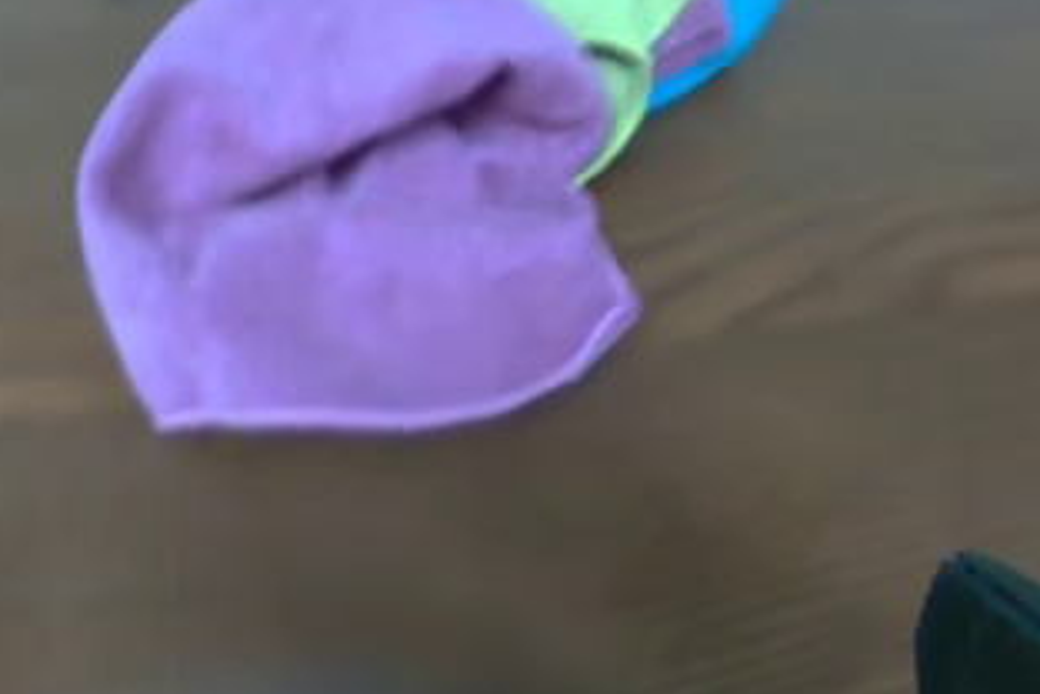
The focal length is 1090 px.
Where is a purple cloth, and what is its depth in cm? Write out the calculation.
Position in the image: (348, 255)
Edge pixels: (77, 207), (605, 134)
Apparent span = sqrt((605 - 77)^2 + (207 - 134)^2) = 533 px
Real span ≈ 17.4 cm
Depth = focal length * real span / apparent span = 1090 * 17.4 / 533 = 35.6 cm
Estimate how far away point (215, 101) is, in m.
0.343
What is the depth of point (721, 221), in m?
0.396
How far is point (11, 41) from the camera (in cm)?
47.8
